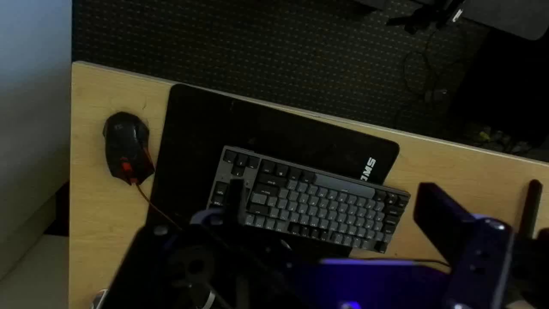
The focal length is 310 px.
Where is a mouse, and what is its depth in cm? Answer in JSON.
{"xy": [128, 147], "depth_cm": 47.5}
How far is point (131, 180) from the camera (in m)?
0.512
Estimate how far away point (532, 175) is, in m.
0.632
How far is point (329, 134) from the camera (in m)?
0.546
